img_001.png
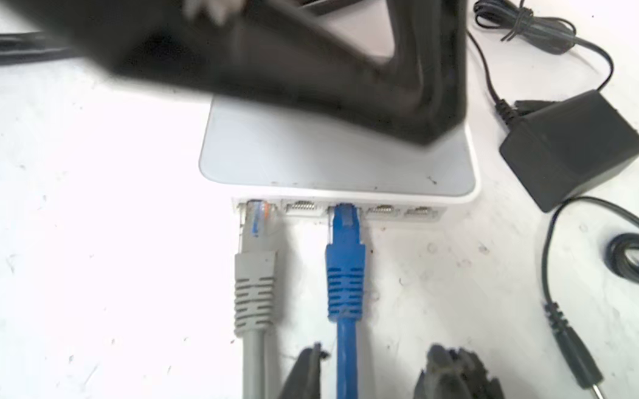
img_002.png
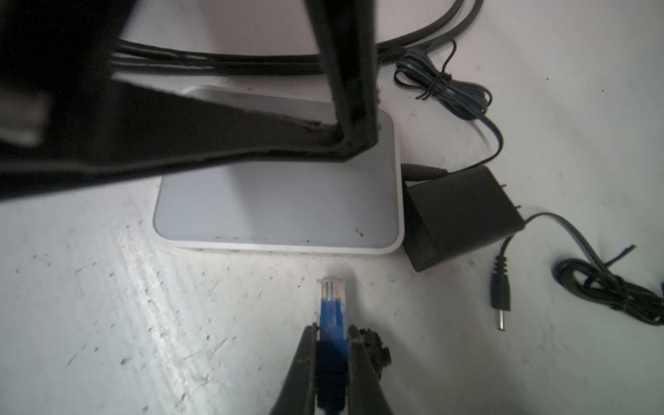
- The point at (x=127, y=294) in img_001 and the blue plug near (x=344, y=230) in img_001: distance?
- 7.1 centimeters
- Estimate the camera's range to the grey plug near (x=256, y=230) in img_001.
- 14.5 centimeters
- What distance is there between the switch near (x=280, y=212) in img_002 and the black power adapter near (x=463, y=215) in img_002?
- 8.2 centimeters
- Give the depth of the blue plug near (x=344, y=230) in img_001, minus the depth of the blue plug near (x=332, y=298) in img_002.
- 4.7 centimeters
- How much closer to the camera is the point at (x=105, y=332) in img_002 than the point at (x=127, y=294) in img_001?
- 4.9 centimeters
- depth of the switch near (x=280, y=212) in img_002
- 9.7 centimeters
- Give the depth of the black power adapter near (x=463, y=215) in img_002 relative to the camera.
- 10.7 centimeters
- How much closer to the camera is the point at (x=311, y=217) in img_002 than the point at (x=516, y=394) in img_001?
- 4.2 centimeters
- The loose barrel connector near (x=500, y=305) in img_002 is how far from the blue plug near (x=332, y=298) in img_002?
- 9.2 centimeters
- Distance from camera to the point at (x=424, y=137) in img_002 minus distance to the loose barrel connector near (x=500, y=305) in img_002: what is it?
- 2.8 centimeters
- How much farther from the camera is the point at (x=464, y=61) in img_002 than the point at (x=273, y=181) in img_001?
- 3.1 centimeters
